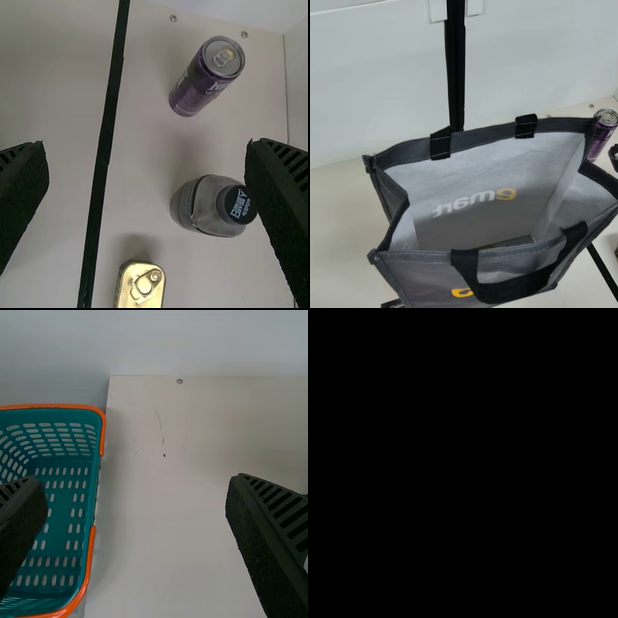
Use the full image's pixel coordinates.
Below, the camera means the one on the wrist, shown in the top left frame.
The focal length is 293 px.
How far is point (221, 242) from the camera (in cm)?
43.8
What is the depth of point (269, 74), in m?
0.540
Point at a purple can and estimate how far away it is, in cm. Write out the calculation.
Pixel: (204, 78)
Edge pixels: (188, 65), (223, 89)
Span in the image = √((223 - 188)² + (89 - 65)²) = 42 px
True span ≈ 5.3 cm
Depth = focal length × true span / span in the image = 293 × 5.3 / 42 = 37.0 cm
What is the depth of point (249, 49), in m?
0.543
